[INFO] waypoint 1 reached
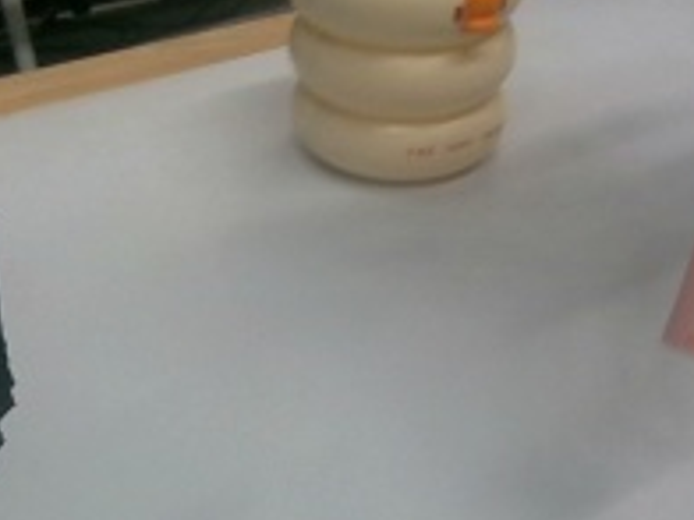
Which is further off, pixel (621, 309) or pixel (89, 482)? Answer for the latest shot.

Pixel (621, 309) is deeper.

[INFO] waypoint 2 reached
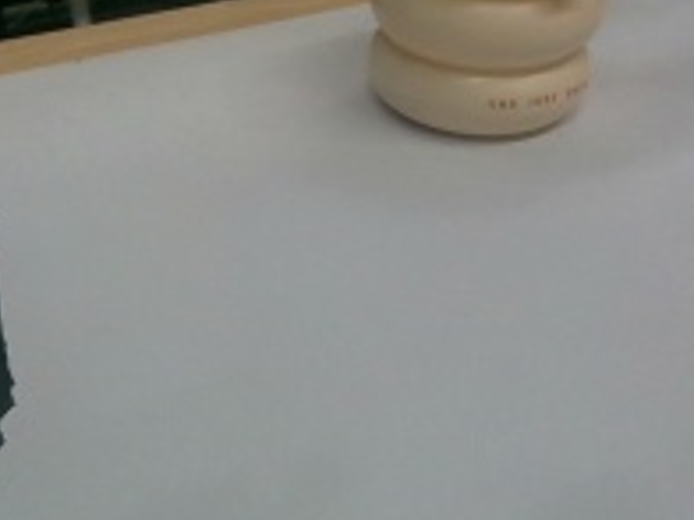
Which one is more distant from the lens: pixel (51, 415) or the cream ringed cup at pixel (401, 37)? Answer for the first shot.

The cream ringed cup at pixel (401, 37) is farther.

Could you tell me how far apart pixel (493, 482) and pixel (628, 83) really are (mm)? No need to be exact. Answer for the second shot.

They're about 258 mm apart.

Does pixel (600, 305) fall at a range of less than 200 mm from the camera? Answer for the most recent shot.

no

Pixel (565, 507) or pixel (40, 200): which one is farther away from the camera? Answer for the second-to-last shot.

Pixel (40, 200), it's more distant.

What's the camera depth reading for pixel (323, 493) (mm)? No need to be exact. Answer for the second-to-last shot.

The camera is 227 mm from pixel (323, 493).

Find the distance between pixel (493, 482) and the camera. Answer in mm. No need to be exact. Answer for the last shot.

209 mm or so.

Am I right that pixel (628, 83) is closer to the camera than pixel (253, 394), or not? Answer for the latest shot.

no

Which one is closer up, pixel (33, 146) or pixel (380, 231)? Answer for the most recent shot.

It's pixel (380, 231).

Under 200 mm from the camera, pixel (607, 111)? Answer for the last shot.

no

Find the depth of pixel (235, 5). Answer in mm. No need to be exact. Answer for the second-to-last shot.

Pixel (235, 5) sits about 2027 mm away.

